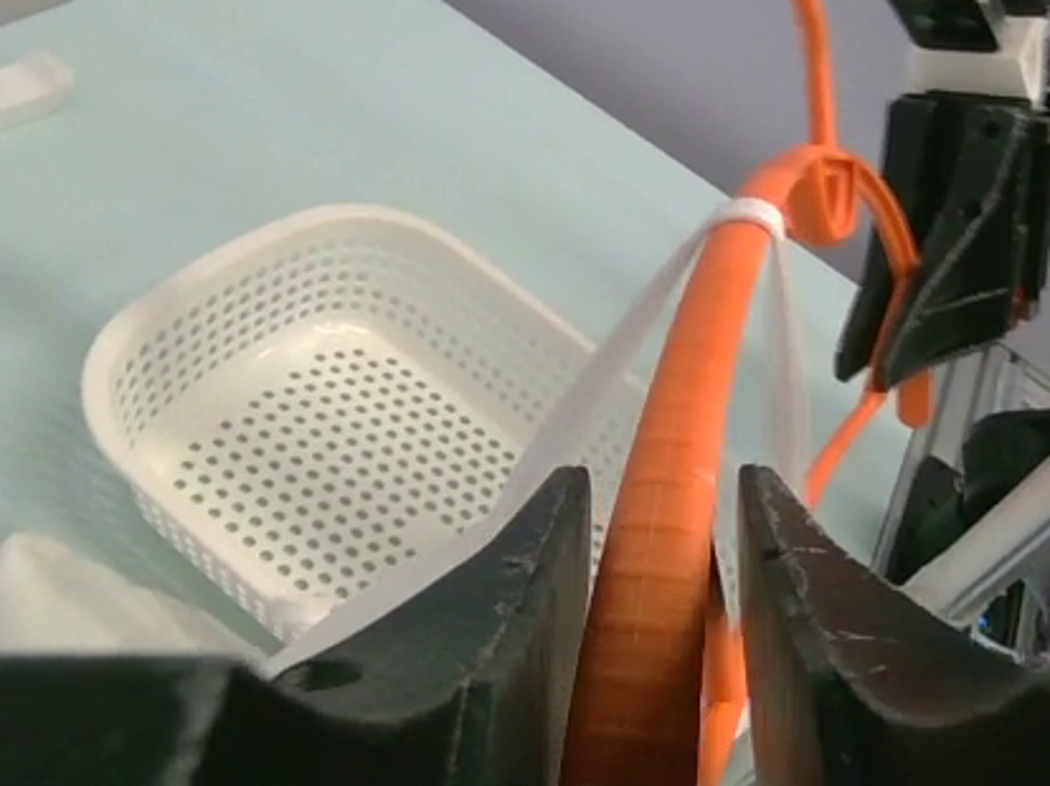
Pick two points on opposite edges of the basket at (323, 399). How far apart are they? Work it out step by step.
Physical span ≈ 20.1 cm
Edge pixels: (239, 239), (443, 545)
Span in the image = √((443 − 239)² + (545 − 239)²) = 368 px
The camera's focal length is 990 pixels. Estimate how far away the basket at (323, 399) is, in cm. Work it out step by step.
Distance = focal length × physical span ÷ span in the image = 990 × 20.1 ÷ 368 = 54.1 cm
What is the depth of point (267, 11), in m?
0.788
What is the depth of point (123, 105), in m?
0.663
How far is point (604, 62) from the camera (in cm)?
93.4
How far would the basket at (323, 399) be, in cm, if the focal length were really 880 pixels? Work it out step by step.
Distance = focal length × physical span ÷ span in the image = 880 × 20.1 ÷ 368 = 48.1 cm
